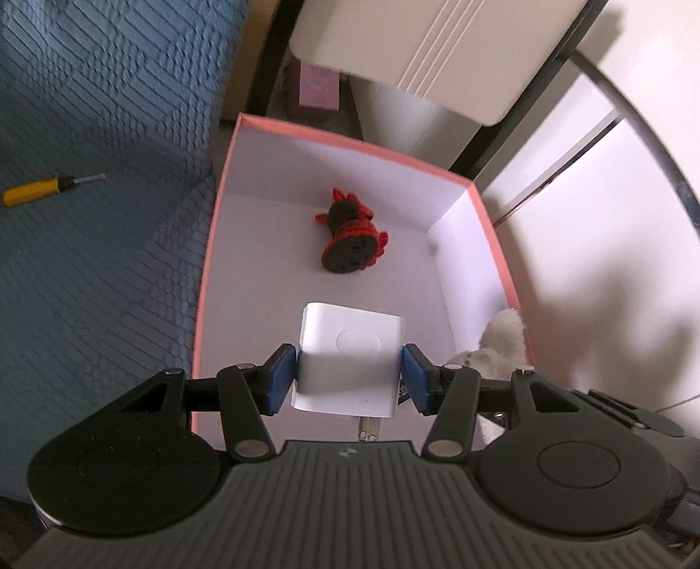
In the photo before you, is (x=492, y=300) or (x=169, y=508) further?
(x=492, y=300)

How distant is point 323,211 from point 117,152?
0.896 ft

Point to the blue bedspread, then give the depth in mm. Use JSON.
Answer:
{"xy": [96, 110], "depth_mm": 231}

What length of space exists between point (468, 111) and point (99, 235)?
1.530ft

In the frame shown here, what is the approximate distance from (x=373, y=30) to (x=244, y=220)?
253 millimetres

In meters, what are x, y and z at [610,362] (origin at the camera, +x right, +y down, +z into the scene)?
(0.344, 0.109, 0.323)

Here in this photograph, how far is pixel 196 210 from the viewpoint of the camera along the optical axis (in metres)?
0.346

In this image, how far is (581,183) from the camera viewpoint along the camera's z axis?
364 mm

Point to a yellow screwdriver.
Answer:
[48, 186]

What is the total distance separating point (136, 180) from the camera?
1.064ft

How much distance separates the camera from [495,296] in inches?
13.88

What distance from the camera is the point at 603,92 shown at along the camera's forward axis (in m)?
0.299

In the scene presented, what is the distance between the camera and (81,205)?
0.928 feet

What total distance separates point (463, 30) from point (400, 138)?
0.625 meters

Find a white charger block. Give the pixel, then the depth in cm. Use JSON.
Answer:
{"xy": [350, 368], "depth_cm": 13.8}

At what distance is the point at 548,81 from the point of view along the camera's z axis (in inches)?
12.44

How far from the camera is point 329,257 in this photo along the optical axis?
34.9 centimetres

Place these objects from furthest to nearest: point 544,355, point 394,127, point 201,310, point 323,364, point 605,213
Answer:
point 394,127 → point 544,355 → point 605,213 → point 201,310 → point 323,364

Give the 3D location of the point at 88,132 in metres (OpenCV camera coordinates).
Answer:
(-0.291, -0.163, 0.247)

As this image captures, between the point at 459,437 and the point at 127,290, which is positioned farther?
the point at 127,290

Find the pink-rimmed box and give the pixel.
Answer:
(206, 280)
